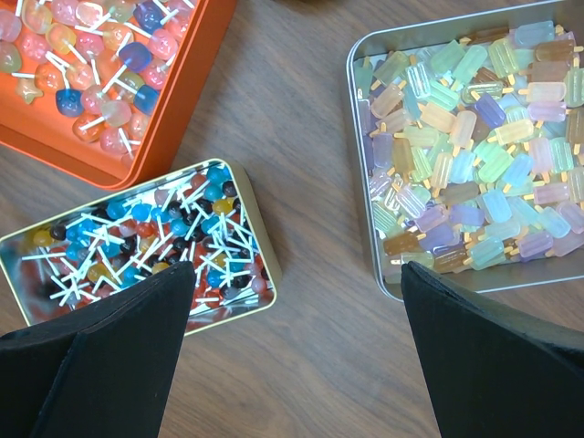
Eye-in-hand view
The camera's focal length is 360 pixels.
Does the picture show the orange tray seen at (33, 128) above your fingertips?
Yes
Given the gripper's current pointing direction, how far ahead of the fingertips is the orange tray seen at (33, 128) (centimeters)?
17.0 cm
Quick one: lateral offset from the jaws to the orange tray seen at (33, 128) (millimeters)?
Left: 222 mm
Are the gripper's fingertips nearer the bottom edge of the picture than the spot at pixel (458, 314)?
No
